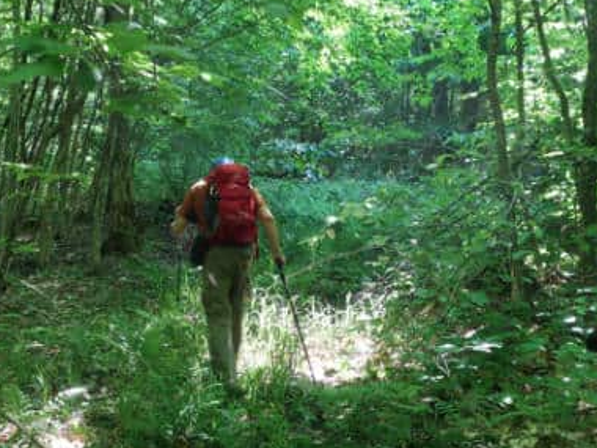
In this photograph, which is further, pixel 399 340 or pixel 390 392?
pixel 399 340

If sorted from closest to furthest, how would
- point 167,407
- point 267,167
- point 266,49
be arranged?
point 167,407 → point 266,49 → point 267,167

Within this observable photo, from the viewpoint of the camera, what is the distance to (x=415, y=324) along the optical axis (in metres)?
5.54

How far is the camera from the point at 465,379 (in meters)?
4.49

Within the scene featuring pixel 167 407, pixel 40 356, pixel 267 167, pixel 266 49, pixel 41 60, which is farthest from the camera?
pixel 267 167

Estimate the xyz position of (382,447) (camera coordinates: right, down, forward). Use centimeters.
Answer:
(49, 130, 382)

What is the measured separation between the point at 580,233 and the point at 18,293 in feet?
18.5

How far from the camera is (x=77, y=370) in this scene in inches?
201

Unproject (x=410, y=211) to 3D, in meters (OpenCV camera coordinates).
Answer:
(0.76, -0.09, 4.35)

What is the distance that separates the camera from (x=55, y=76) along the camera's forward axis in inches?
60.3

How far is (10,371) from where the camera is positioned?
5033mm

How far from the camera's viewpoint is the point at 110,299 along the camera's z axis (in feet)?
23.9

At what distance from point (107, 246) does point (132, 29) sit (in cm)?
766

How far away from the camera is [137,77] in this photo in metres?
2.18

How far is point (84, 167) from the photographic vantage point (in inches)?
343

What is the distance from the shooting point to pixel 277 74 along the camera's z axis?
1131 cm

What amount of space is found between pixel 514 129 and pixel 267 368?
2.98 m

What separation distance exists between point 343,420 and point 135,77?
109 inches

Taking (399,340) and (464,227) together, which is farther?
(399,340)

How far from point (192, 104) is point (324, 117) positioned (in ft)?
8.75

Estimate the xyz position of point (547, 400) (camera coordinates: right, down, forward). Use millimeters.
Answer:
(1523, 1075, 3944)

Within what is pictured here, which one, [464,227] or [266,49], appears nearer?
[464,227]

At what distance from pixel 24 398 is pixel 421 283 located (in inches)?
110
